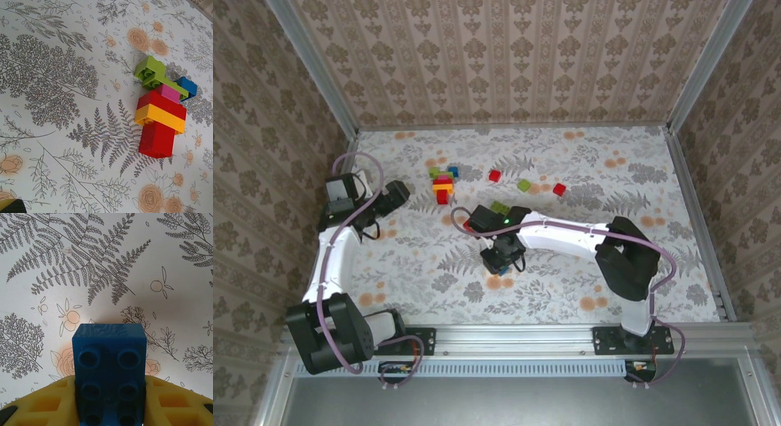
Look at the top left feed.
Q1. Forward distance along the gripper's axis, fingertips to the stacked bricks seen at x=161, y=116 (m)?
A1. Something like 0.189 m.

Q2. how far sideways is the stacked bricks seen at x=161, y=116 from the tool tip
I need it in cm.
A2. It's 4.7 cm right.

